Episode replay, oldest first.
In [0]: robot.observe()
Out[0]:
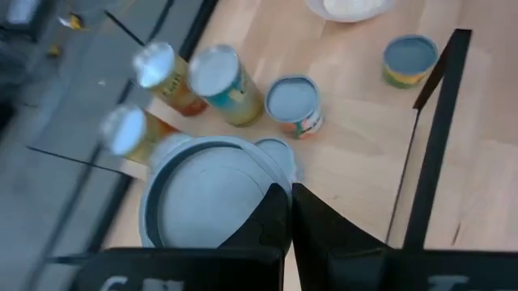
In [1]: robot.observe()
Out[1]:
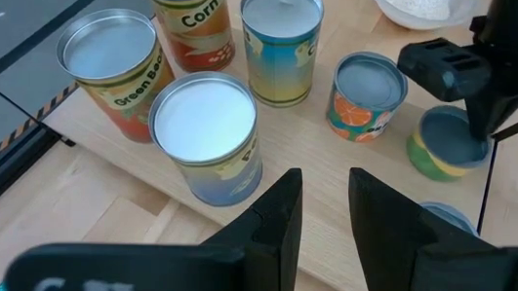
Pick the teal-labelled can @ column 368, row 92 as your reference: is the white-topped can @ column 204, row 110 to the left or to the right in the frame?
left
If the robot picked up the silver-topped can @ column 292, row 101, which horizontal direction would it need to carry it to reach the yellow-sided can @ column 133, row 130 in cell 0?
left
